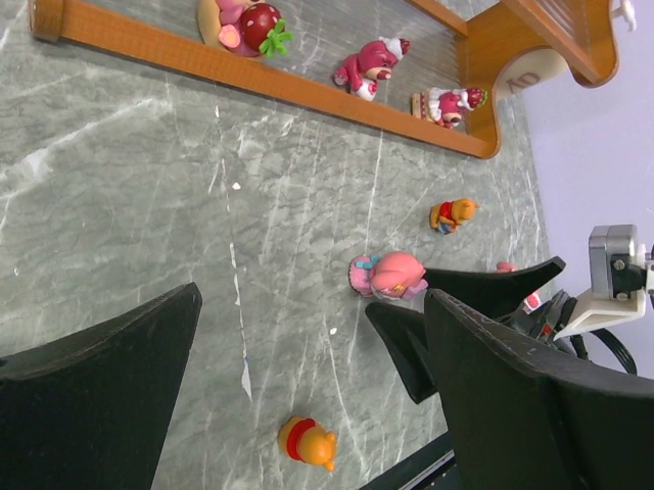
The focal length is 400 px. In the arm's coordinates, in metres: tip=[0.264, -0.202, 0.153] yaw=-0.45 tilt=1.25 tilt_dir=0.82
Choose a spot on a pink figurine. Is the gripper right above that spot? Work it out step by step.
Pink figurine: at (391, 276)
Where the gripper would land: (167, 314)
Error right in the picture ≈ 0.157 m
Error up in the picture ≈ 0.038 m
Picture right, in the arm's axes = (cos(yaw), sin(yaw)) = (cos(-0.45), sin(-0.45)) = (0.900, -0.435)
Picture up, in the arm's axes = (-sin(yaw), cos(yaw)) = (0.435, 0.900)
Move = error right · picture right + error up · picture up = 0.157 · (0.900, -0.435) + 0.038 · (0.435, 0.900) = (0.158, -0.034) m
New position = tip + move = (0.264, -0.202) + (0.158, -0.034) = (0.422, -0.236) m
Distance to move = √(0.158² + (-0.034)²) = 0.162 m
Lined up (within 0.02 m)? 0.162 ≥ 0.02, so no
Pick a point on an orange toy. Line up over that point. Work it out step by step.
Orange toy: at (305, 441)
Where the gripper would land: (167, 314)
Error right in the picture ≈ 0.088 m
Error up in the picture ≈ -0.079 m
Picture right, in the arm's axes = (cos(yaw), sin(yaw)) = (cos(-0.45), sin(-0.45)) = (0.900, -0.435)
Picture up, in the arm's axes = (-sin(yaw), cos(yaw)) = (0.435, 0.900)
Move = error right · picture right + error up · picture up = 0.088 · (0.900, -0.435) + (-0.079) · (0.435, 0.900) = (0.045, -0.109) m
New position = tip + move = (0.264, -0.202) + (0.045, -0.109) = (0.309, -0.311) m
Distance to move = √(0.045² + (-0.109)²) = 0.118 m
Lined up before moving (within 0.02 m)? 0.118 ≥ 0.02, so no
